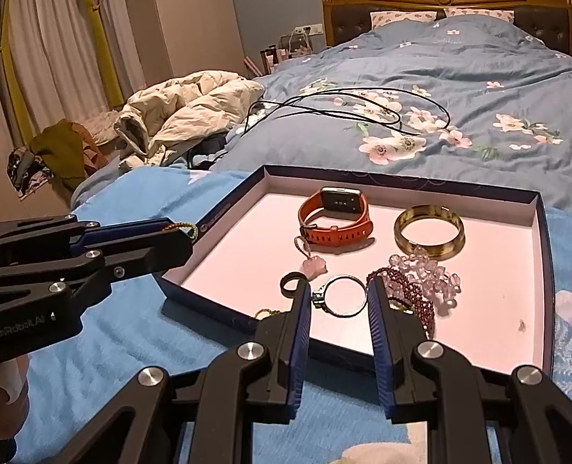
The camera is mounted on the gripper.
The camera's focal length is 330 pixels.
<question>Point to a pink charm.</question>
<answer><312, 265></answer>
